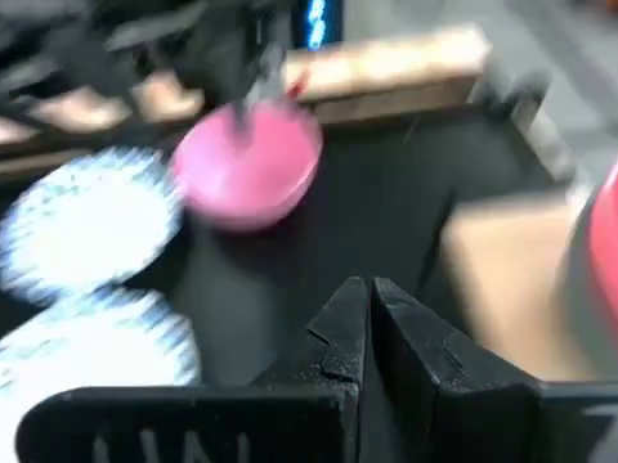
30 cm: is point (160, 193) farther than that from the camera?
Yep.
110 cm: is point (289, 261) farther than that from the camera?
Nope.
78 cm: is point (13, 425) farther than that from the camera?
Nope.
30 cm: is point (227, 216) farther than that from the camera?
Yep.
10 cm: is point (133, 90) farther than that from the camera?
Yep.
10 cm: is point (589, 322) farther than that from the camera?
Yep.
